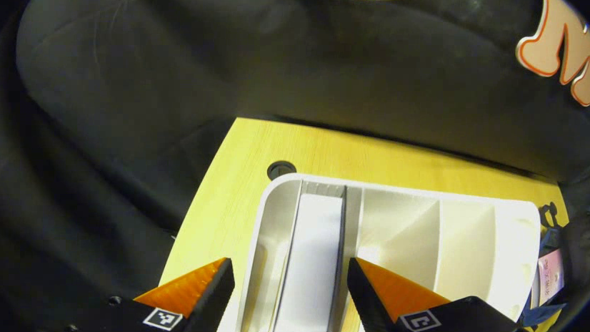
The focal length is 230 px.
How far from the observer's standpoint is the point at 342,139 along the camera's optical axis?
0.446m

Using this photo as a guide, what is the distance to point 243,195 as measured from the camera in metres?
0.363

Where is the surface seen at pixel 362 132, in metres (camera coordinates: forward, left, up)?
(0.438, -0.135, 0.077)

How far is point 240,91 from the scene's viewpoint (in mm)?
371

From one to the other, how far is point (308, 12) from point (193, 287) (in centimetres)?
31.5

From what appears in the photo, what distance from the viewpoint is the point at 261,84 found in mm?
352

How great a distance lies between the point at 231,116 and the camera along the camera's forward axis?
43.2 cm

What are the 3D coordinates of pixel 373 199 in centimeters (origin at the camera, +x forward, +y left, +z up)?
(20.2, -7.3, -3.6)

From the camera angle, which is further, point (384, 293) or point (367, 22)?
point (367, 22)

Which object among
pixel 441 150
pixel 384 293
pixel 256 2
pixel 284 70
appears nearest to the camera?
pixel 384 293

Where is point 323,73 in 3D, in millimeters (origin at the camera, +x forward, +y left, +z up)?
(311, -42, 155)

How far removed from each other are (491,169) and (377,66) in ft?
1.462

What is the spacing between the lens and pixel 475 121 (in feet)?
0.988

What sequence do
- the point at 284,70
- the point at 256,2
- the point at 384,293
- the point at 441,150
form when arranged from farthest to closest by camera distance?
1. the point at 441,150
2. the point at 284,70
3. the point at 256,2
4. the point at 384,293

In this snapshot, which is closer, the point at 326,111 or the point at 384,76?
the point at 384,76

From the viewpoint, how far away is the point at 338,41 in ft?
0.826

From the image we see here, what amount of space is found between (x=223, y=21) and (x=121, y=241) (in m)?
0.534

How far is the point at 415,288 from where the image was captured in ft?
0.289

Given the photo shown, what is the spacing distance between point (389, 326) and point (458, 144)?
455mm

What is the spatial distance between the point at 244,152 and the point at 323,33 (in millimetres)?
267

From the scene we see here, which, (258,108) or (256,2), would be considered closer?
(256,2)

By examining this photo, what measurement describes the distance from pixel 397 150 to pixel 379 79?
19.8 centimetres

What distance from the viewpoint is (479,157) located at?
39.7 centimetres
